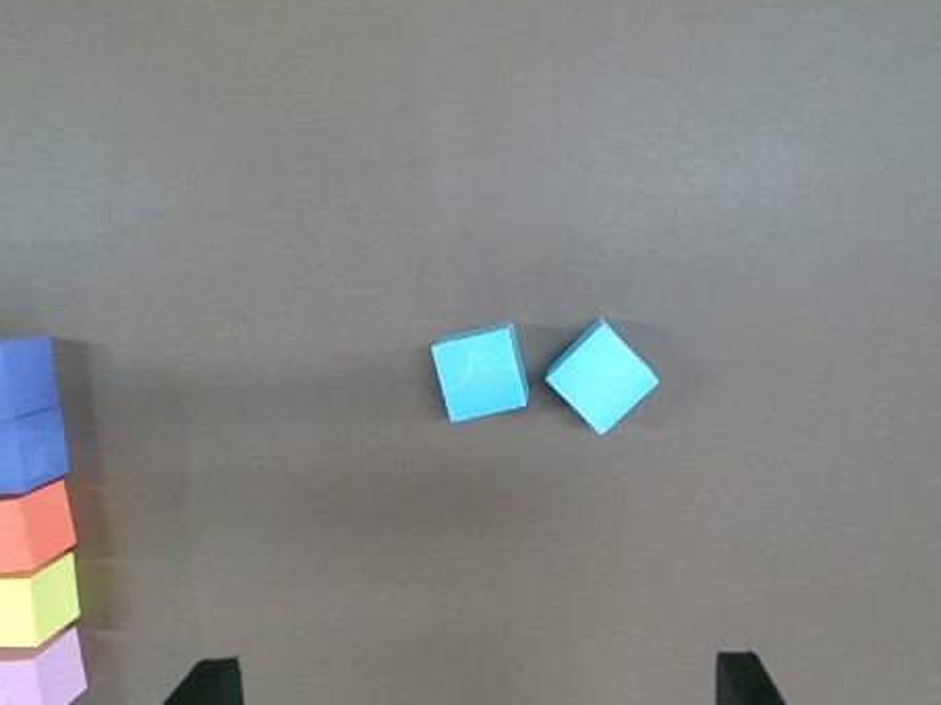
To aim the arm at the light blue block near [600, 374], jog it 6.4 cm to the right and 1.0 cm up.
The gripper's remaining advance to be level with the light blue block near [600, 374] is 44.1 cm.
